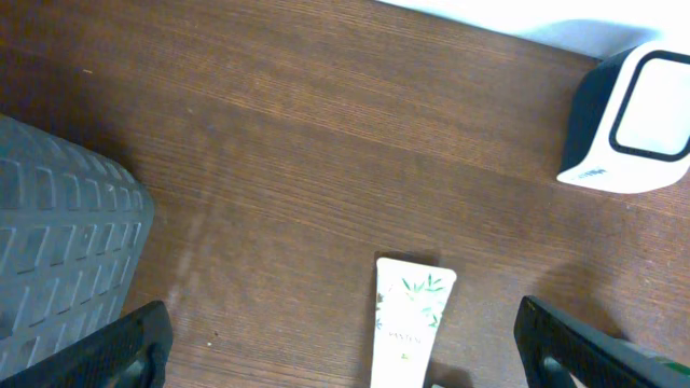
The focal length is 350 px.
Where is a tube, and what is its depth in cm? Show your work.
Location: (413, 285)
Endpoints: (375, 322), (438, 325)
Apparent size = √((438 - 375)² + (325 - 322)²) = 63 px
Physical size ≈ 5.8 cm
Distance = focal length × physical size / apparent size = 350 × 5.8 / 63 = 32.2 cm
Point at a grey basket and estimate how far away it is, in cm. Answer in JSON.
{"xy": [76, 203], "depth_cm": 21.5}
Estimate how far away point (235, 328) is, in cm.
35.0
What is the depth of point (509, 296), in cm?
35.9
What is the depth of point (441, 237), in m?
0.361
